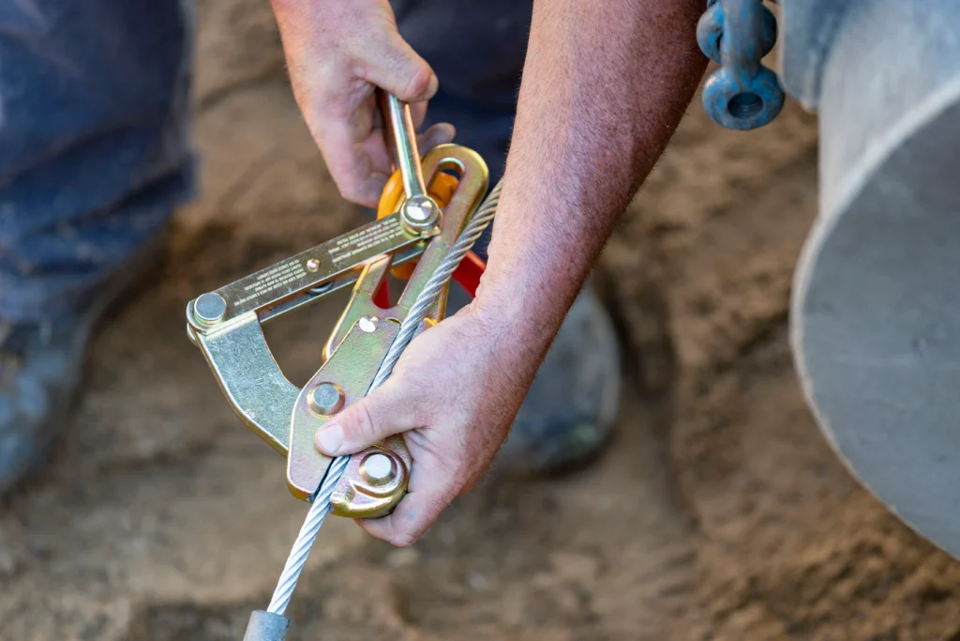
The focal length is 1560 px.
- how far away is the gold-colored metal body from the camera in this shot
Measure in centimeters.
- 97.5cm
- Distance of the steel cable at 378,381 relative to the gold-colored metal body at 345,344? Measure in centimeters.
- 3.6cm
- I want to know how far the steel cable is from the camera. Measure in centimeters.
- 95.7cm
